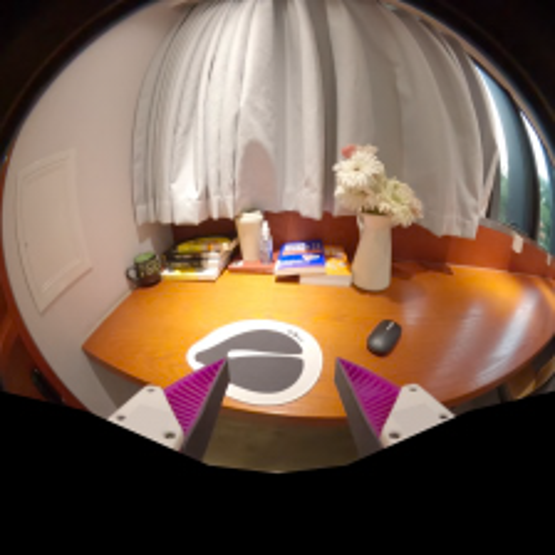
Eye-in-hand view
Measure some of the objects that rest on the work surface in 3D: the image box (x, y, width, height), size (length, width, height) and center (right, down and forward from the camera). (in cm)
black computer mouse: [367, 320, 34, 37]; [9.0, 5.5, 3.0]; [22.3, 12.8, 40.0] cm

